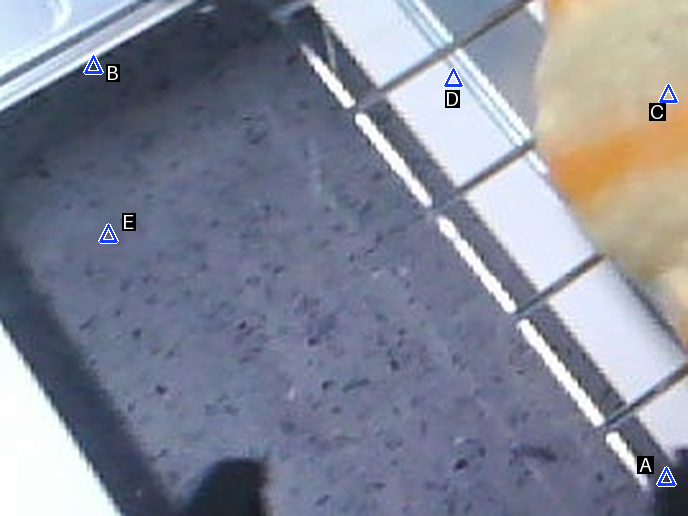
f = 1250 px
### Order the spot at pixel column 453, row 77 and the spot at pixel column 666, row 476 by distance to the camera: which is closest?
the spot at pixel column 666, row 476

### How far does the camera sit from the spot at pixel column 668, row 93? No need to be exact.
17 centimetres

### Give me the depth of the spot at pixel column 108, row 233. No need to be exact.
28 centimetres

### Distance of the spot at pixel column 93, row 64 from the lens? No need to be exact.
26 centimetres

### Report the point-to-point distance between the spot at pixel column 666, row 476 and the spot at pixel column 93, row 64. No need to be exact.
19 centimetres

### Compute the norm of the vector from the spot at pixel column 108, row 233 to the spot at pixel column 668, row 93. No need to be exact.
14 centimetres

